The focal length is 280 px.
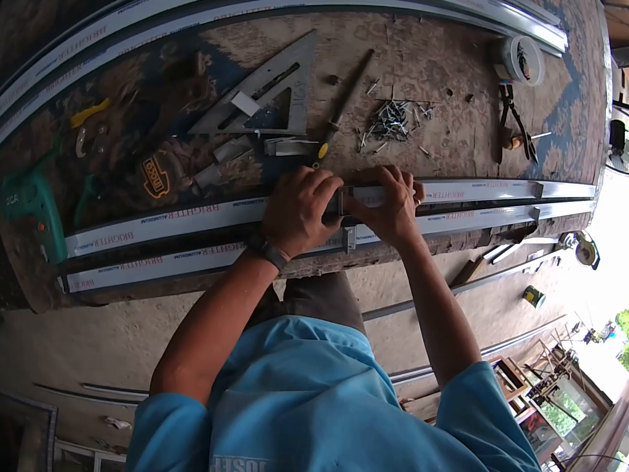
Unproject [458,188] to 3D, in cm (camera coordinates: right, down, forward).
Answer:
(29.1, -10.1, 51.0)

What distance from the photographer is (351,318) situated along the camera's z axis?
543 mm

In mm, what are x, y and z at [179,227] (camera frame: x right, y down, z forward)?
(-210, -16, 394)

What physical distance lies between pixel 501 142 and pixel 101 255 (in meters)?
0.854

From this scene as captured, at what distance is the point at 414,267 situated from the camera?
0.395 m

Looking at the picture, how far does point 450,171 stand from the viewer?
51.4cm

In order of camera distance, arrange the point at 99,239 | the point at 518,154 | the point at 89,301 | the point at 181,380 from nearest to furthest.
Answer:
the point at 181,380
the point at 99,239
the point at 89,301
the point at 518,154

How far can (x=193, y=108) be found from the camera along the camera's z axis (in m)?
0.358

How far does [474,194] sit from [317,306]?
0.410 m

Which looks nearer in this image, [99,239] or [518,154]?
[99,239]

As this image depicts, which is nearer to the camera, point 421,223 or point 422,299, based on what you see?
point 422,299

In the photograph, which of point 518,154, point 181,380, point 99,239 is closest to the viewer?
point 181,380

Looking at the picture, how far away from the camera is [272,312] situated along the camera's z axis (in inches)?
19.72

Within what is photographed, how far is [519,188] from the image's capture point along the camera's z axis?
56.0cm

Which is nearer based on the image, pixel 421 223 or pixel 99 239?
pixel 99 239

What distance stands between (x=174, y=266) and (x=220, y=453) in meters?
0.301

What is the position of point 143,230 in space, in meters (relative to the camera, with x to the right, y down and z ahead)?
(-0.271, -0.013, 0.379)

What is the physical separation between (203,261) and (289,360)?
0.660 feet

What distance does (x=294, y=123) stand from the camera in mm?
400

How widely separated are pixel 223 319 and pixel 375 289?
139.1 cm

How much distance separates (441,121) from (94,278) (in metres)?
0.706

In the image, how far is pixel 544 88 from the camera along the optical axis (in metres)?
0.479

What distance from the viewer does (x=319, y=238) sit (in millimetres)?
418
